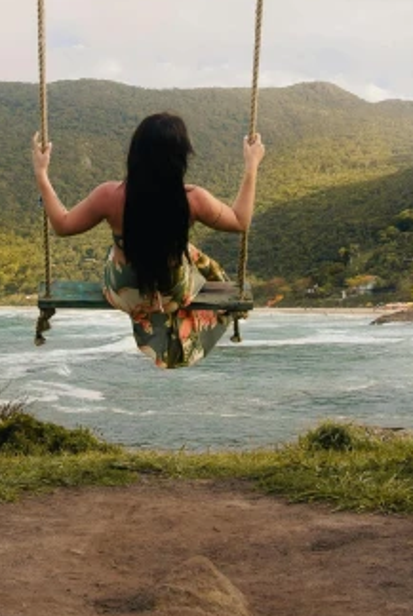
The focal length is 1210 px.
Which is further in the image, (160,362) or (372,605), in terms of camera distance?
(160,362)

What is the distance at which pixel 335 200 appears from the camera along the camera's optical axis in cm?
4027

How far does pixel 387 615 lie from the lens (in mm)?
4234

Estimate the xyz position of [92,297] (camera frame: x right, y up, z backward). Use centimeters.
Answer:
(-47, 4, -506)

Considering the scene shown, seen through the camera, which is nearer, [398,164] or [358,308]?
[358,308]

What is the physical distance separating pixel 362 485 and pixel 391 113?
6187 cm

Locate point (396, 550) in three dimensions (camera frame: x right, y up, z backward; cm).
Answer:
(75, -95, -507)

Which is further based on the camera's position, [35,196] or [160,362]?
[35,196]

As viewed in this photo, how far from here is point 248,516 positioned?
588cm

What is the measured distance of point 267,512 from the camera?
5947mm

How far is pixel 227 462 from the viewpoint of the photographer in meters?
7.35

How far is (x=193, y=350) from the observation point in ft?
17.3

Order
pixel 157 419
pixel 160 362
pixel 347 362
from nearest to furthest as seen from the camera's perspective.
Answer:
1. pixel 160 362
2. pixel 157 419
3. pixel 347 362

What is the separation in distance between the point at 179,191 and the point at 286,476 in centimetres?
236

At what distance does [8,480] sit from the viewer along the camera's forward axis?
6.36m

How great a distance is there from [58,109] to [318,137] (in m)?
12.1

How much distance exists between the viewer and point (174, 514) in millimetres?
5925

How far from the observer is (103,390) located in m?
26.6

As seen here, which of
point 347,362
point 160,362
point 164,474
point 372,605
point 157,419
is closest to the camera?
point 372,605

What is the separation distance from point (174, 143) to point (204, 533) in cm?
185

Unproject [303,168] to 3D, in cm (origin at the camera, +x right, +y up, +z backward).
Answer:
(373, 535, -4653)

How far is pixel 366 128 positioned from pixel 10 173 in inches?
833

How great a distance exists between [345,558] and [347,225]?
33279 mm
